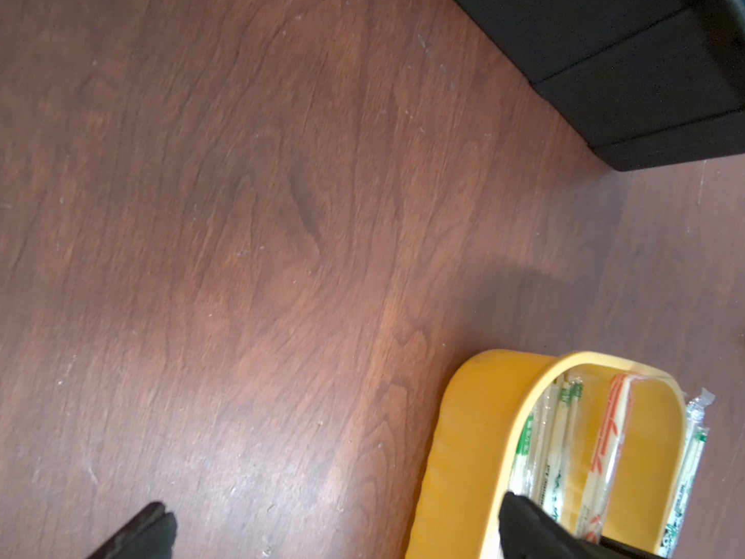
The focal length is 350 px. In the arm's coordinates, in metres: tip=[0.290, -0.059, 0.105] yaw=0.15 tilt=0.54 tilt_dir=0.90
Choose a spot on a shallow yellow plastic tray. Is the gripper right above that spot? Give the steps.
Shallow yellow plastic tray: pixel (497, 386)
Going straight down, the gripper lands at: (270, 394)
Offset right in the image: about 0.118 m
Offset up in the image: about -0.002 m
Image right, in the arm's axes = (cos(yaw), sin(yaw)) = (cos(0.15), sin(0.15)) = (0.989, 0.149)
Image up, in the arm's axes = (-sin(yaw), cos(yaw)) = (-0.149, 0.989)
Move = offset right * image right + offset up * image up = 0.118 * (0.989, 0.149) + (-0.002) * (-0.149, 0.989) = (0.117, 0.016) m
Goal = tip + move = (0.290, -0.059) + (0.117, 0.016) = (0.407, -0.043) m
Distance to move = sqrt(0.117^2 + 0.016^2) = 0.118 m
Lined up (within 0.02 m)? 0.118 >= 0.02, so no
